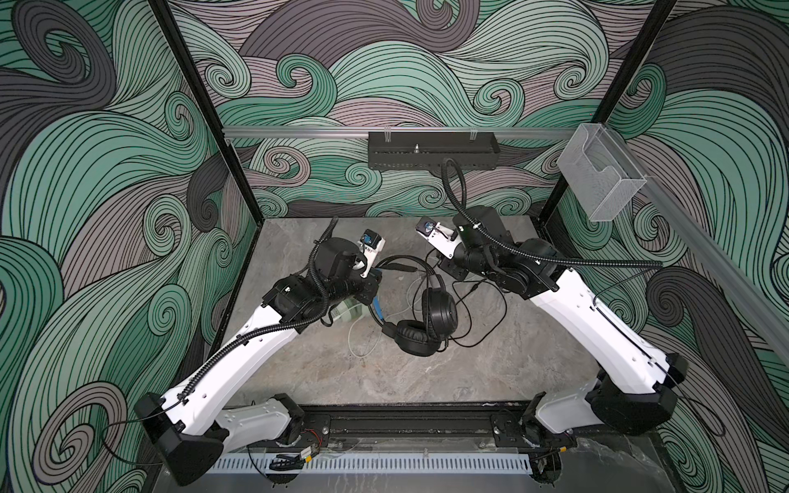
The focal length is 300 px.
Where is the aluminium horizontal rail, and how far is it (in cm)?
(235, 132), 96.8 cm
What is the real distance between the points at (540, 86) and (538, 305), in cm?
75.7
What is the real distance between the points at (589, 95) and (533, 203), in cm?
44.3
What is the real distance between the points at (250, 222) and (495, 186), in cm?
99.7
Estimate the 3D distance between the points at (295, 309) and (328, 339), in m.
0.494
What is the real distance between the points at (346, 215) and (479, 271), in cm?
84.7
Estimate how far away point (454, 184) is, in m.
1.177
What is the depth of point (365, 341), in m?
0.908
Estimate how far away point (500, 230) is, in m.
0.472
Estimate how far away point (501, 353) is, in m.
0.886
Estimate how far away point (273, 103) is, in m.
0.924
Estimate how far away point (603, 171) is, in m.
0.812
